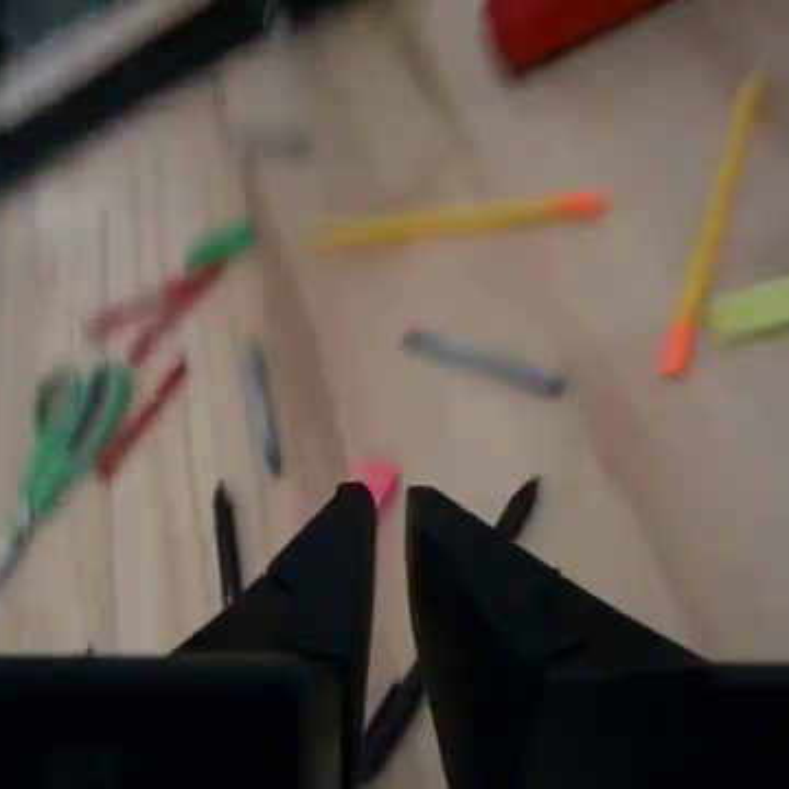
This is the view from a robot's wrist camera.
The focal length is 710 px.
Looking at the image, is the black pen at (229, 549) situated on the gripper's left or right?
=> left
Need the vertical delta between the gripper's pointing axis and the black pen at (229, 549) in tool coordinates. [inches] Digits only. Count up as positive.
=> -5.3
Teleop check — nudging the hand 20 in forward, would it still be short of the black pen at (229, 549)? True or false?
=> False.
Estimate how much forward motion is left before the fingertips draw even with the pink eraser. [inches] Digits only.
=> 8.3
